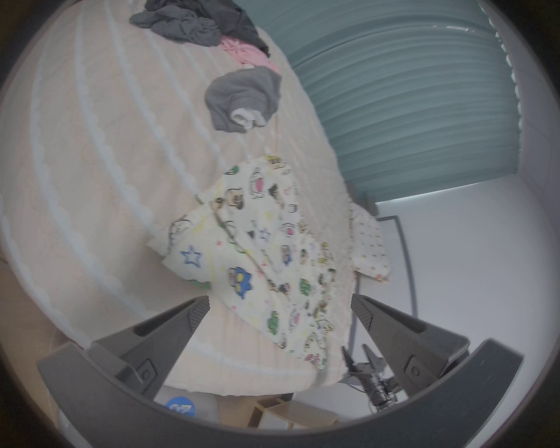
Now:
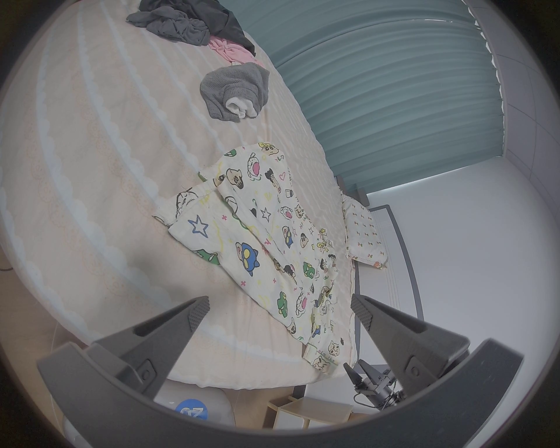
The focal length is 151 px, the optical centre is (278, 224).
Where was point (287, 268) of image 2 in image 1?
[281, 287]
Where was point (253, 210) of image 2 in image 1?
[251, 232]
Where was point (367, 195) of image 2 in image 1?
[377, 204]
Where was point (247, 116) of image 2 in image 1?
[255, 126]
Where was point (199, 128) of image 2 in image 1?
[199, 143]
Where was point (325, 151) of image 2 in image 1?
[338, 156]
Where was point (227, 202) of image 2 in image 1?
[225, 226]
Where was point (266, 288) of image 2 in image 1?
[257, 310]
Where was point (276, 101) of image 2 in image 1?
[289, 106]
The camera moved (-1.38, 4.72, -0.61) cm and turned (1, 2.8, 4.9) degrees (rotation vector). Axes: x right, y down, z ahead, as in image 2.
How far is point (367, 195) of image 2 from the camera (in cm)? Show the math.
Match in image 1: (377, 204)
Lens distortion: too large to triangulate
Depth by eye ≈ 168.6 cm
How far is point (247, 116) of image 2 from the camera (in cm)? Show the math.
Match in image 1: (255, 126)
Lens distortion: too large to triangulate
Depth by eye ≈ 33.7 cm
